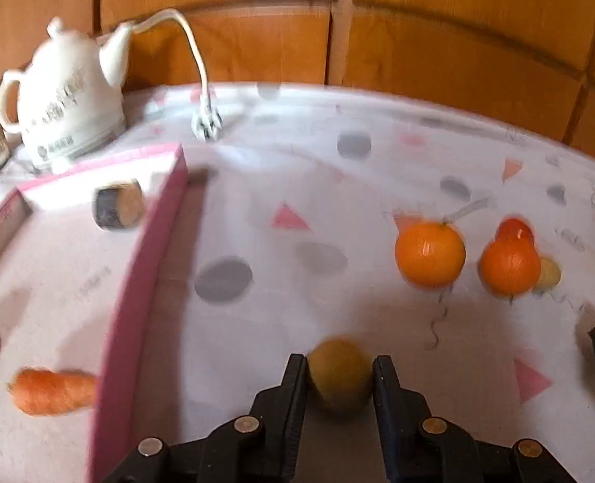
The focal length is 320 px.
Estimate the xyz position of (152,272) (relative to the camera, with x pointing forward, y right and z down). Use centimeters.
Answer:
(15.0, -7.4, 1.4)

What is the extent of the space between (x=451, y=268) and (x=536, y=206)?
0.191 meters

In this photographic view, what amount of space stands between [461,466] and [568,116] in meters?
0.535

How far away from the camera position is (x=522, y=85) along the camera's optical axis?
33.3 centimetres

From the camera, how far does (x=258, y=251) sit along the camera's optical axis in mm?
177

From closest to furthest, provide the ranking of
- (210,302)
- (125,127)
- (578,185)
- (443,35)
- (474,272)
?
1. (210,302)
2. (474,272)
3. (578,185)
4. (443,35)
5. (125,127)

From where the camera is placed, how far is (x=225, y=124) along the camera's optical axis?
13.84 inches

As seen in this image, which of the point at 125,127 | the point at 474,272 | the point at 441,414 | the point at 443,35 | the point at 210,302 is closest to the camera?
the point at 441,414

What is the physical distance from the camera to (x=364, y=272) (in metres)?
0.170

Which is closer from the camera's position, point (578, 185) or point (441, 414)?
point (441, 414)

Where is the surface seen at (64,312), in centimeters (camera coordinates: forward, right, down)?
(13.8, -13.0, 3.3)

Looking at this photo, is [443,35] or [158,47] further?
[158,47]

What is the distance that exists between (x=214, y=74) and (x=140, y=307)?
38.4 cm

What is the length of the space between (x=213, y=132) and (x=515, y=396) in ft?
1.109

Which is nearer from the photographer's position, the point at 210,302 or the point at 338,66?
the point at 210,302

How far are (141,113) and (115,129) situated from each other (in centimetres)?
6.0

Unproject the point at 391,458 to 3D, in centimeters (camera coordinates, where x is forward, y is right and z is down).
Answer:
(6.3, 2.2, 5.3)

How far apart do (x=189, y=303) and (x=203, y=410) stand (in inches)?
2.18

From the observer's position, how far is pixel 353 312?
0.483 ft

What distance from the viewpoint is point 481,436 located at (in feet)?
0.314

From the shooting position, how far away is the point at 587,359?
0.391 ft

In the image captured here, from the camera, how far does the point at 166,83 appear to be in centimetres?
40.9

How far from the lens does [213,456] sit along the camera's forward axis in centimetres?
6.1
